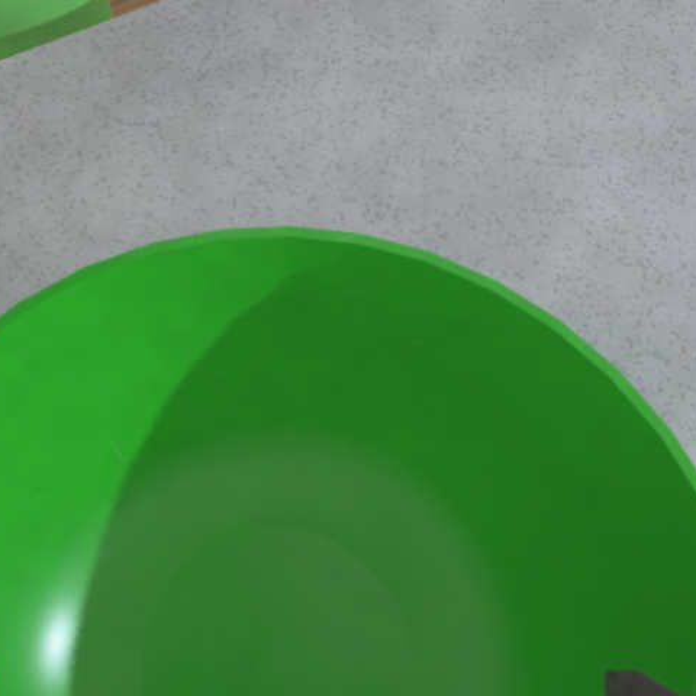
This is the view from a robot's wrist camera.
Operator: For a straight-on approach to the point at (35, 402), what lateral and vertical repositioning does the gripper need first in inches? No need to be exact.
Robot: About 3 inches left and 2 inches up.
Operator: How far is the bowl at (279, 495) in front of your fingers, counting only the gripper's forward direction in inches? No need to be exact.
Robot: I'd say 5 inches.
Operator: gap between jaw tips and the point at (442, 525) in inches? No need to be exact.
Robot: approx 5 inches
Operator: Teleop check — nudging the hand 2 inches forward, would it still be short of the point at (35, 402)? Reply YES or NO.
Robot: YES
